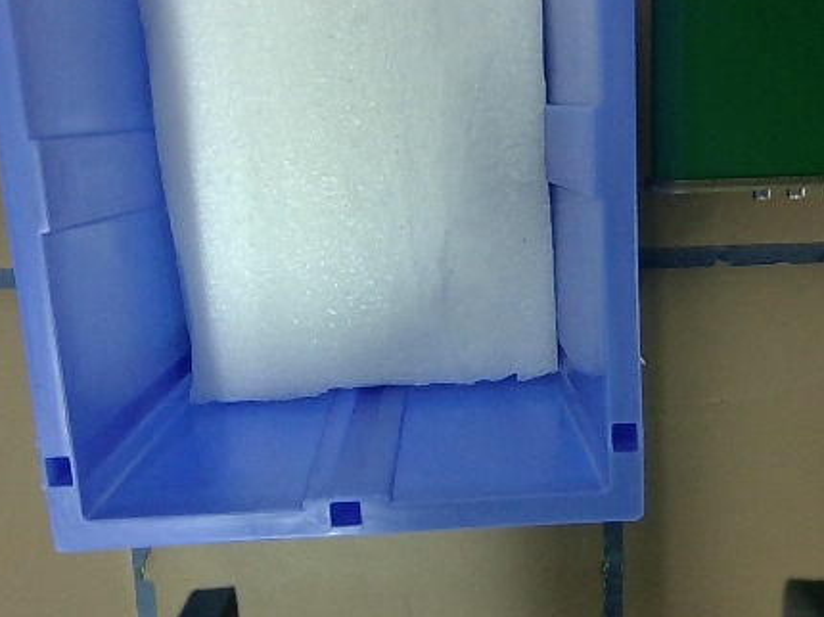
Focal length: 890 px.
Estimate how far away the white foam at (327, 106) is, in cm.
38.2
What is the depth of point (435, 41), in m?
0.38
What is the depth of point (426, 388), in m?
0.41
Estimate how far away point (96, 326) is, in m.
0.33
